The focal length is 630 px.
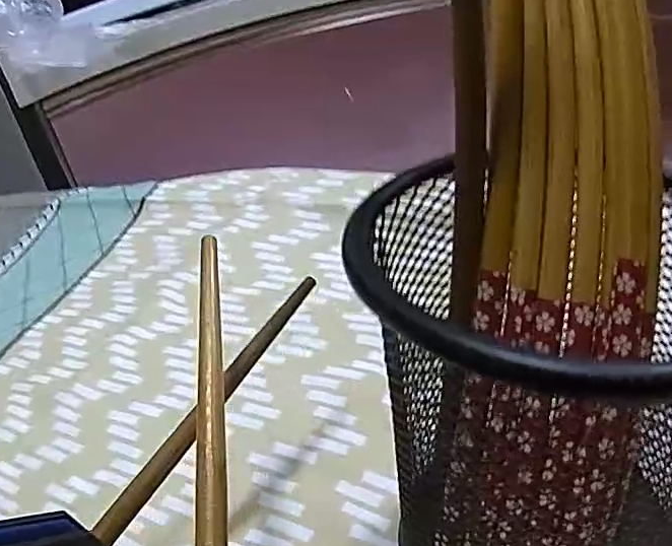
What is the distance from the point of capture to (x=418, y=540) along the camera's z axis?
5.59 inches

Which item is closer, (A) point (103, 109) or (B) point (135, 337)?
(B) point (135, 337)

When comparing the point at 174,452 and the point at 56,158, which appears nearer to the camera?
the point at 174,452

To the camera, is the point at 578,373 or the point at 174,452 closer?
the point at 578,373

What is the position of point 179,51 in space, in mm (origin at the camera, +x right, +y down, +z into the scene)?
(-196, -318, 816)

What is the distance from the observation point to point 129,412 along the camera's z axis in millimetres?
234

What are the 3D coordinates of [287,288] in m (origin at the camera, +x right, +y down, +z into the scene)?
(-0.022, 0.007, 0.294)

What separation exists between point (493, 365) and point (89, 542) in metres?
0.108

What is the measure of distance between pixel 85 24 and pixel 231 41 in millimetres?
217

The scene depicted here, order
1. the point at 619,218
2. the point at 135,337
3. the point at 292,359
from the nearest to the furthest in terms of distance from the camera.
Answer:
the point at 619,218 < the point at 292,359 < the point at 135,337

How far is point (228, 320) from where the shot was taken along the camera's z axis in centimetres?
27.9

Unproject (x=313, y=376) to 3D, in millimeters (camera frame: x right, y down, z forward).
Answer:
(-9, 39, 237)

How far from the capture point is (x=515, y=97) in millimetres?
145

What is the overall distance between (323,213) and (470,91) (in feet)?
0.645

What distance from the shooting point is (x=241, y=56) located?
0.869 metres

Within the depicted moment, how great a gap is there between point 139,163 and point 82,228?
0.472 metres

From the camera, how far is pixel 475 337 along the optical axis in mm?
89

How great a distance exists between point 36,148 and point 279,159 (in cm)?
36.5

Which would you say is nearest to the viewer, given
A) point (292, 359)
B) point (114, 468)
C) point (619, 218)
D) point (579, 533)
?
point (579, 533)

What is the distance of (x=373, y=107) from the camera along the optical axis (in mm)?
1030

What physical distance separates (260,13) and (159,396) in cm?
75.9

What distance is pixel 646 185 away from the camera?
12.8cm

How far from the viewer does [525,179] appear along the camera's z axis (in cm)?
14.3
